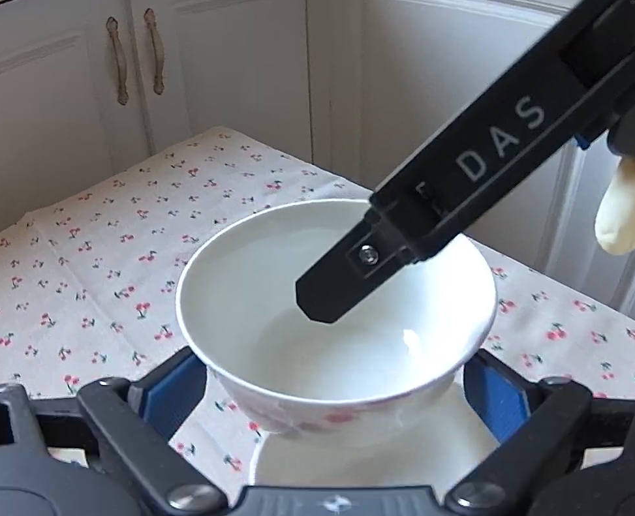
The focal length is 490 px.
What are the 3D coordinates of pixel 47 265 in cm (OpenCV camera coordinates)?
(-26.0, 0.9, 41.6)

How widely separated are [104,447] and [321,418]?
0.055 metres

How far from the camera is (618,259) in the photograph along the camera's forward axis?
67.2 cm

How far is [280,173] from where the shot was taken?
520 mm

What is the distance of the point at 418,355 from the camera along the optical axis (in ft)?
0.582

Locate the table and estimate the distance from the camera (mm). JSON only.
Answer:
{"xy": [16, 297], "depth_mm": 382}

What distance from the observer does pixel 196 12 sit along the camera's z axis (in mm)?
724

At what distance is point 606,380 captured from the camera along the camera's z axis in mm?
282

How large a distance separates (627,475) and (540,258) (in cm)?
82.5

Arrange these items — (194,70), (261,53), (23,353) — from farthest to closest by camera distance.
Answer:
(261,53), (194,70), (23,353)

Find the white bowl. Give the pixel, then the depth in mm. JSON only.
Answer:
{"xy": [342, 361], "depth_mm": 184}

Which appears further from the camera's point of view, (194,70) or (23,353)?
(194,70)

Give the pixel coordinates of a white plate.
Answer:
(342, 463)

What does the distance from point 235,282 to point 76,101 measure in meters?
0.624

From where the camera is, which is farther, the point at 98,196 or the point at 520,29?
the point at 520,29

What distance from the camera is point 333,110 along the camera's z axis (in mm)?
990

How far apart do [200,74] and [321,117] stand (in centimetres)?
32.1

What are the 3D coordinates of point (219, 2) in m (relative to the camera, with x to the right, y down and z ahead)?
(-0.173, -0.437, 0.743)

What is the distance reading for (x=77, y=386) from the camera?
12.11 inches

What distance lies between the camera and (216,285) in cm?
17.8
